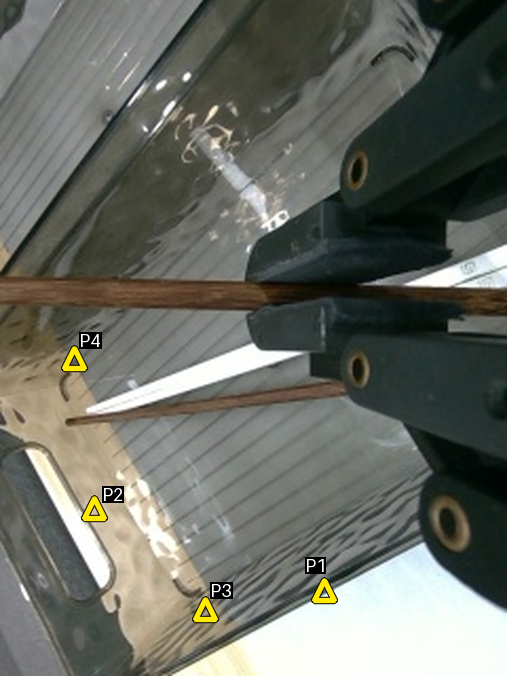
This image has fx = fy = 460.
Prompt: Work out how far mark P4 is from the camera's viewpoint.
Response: Roughly 27.4 cm from the viewpoint.

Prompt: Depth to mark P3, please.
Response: 20.9 cm, roughly.

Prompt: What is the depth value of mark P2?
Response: Roughly 24.8 cm from the viewpoint.

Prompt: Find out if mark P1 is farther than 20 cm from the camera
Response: no

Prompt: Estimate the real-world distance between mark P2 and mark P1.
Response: 15.8 cm or so.

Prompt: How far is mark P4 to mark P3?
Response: Straight line: 15.5 cm.

